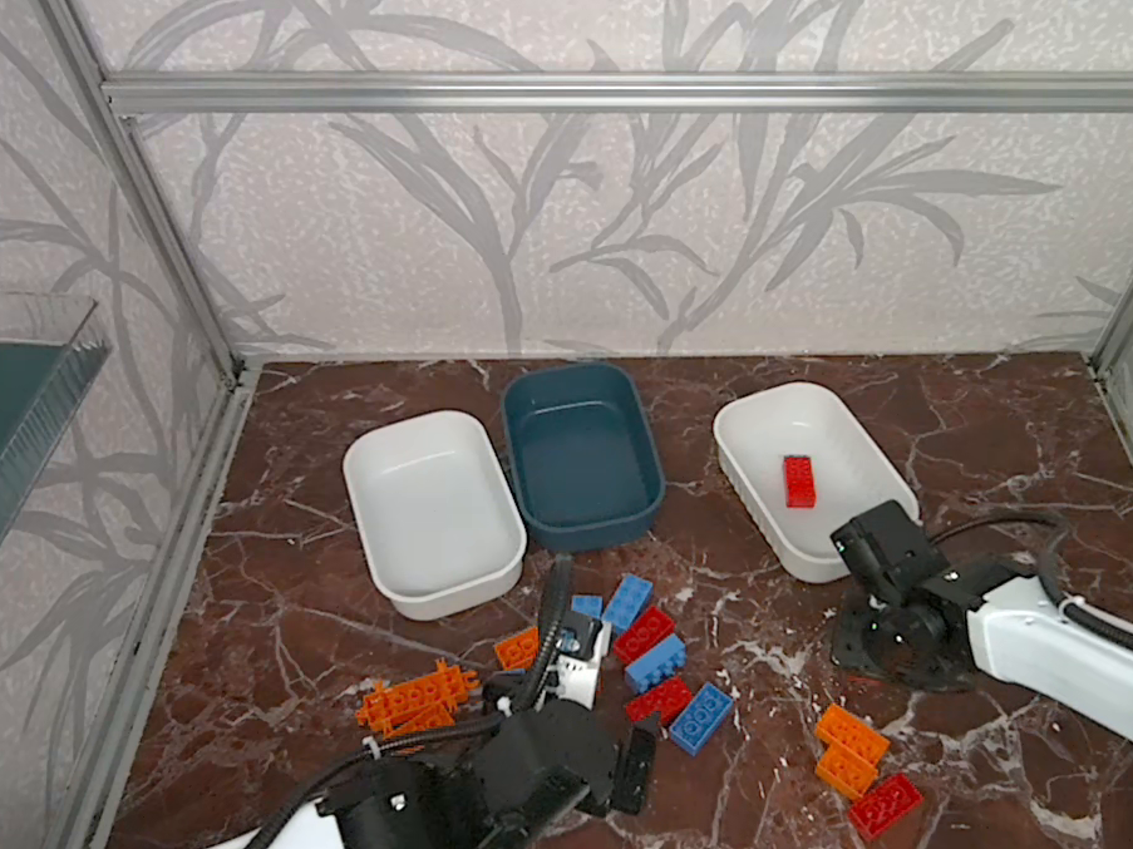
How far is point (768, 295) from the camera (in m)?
1.20
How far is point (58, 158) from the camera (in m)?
0.93
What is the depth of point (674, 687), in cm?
92.3
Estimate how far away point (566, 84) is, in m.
0.96
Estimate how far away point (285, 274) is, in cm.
116.6
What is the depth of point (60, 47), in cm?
89.5
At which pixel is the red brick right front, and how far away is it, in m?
(873, 812), 0.845 m
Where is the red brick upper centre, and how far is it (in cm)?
(654, 623), 96.4 cm
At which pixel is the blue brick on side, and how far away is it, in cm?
(651, 667), 92.5 cm
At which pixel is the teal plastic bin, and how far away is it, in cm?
(589, 455), 109.9 cm
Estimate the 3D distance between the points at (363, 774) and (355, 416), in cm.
68.1
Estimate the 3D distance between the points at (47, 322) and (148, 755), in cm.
43.1
